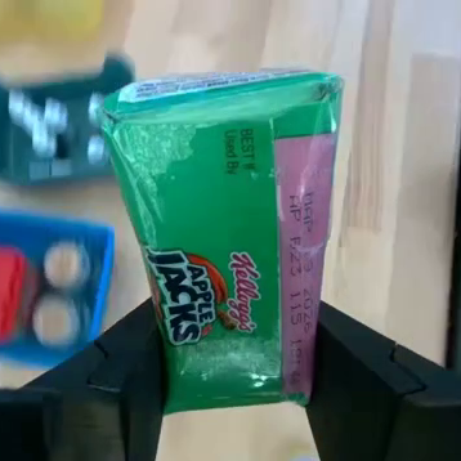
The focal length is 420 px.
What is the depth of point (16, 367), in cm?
37.1
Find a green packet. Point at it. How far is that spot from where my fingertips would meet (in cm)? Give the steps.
Where the fingertips would meet: pixel (229, 309), depth: about 11.0 cm
Green packet: pixel (222, 137), depth: about 6.9 cm
Ahead = object depth - fingertip depth = 6.9 - 11.0 = -4.1 cm
Right of the fingertips: about -0.5 cm
Down from the fingertips: about -3.5 cm
Distance = sqrt(ahead^2 + right^2 + down^2) = sqrt((-4.1)^2 + (-0.5)^2 + (-3.5)^2) = 5.4 cm
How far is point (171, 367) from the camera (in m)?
0.08
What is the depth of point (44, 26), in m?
0.43
